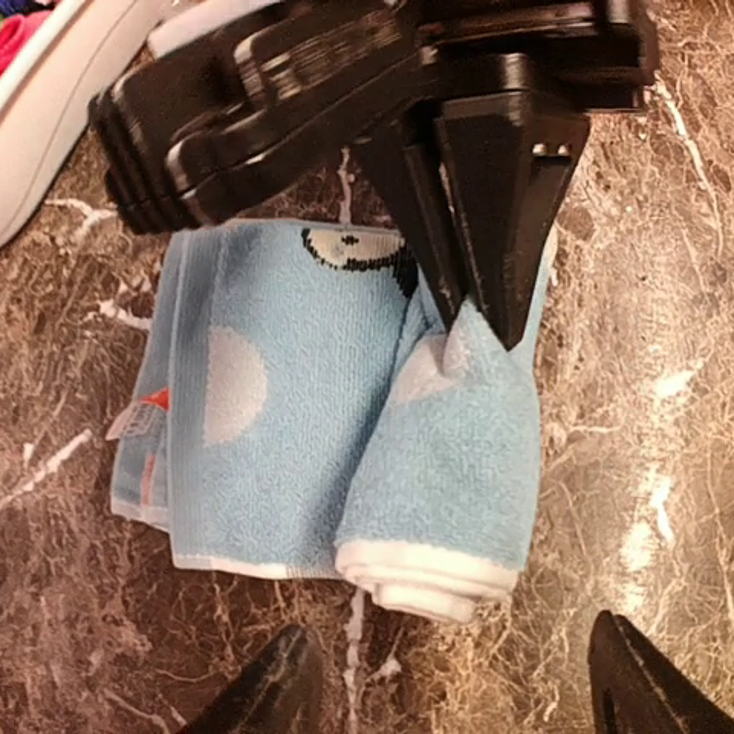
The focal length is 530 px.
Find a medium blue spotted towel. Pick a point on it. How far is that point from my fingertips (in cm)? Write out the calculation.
Where the fingertips would meet: pixel (456, 647), depth ≈ 9.2 cm
Medium blue spotted towel: pixel (337, 436), depth ≈ 17.4 cm
Forward = object depth − fingertip depth = 17.4 − 9.2 = 8.2 cm
Right of the fingertips ≈ -3.9 cm
Down from the fingertips ≈ -3.1 cm
Straight-line distance = √(forward² + right² + down²) = √(8.2² + (-3.9)² + (-3.1)²) = 9.6 cm
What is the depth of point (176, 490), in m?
0.167
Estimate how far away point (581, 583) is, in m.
0.175
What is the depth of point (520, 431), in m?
0.142
